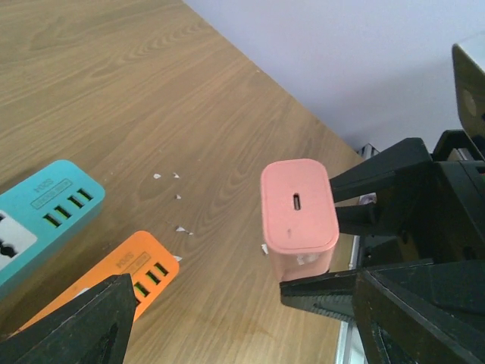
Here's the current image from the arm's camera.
If the image is split into two equal columns numbered 0 and 1 from the right, which holds the teal power strip located at 49,206, column 0 or column 1?
column 1
Imagine wiping the image blank with a sideways stroke beginning at the left border. Does the orange power strip located at 140,257 vanish ahead of the centre point?
yes
If I'm looking into the lens and want the orange power strip located at 140,257 moved next to the teal power strip located at 49,206, do I move it to my left or right?
right
